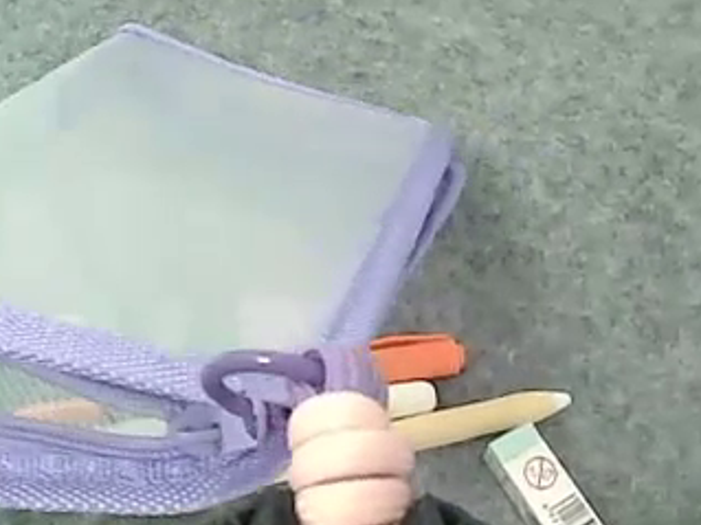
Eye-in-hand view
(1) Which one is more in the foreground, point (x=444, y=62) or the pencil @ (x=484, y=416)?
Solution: the pencil @ (x=484, y=416)
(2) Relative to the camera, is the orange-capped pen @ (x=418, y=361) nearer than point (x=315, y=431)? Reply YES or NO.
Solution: NO
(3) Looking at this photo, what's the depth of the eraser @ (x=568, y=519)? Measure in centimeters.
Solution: about 27.8 cm
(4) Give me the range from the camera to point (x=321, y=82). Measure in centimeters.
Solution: about 36.3 cm
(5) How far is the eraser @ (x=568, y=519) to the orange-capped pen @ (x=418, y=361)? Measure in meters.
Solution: about 0.066 m
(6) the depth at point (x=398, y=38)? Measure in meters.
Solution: about 0.371 m
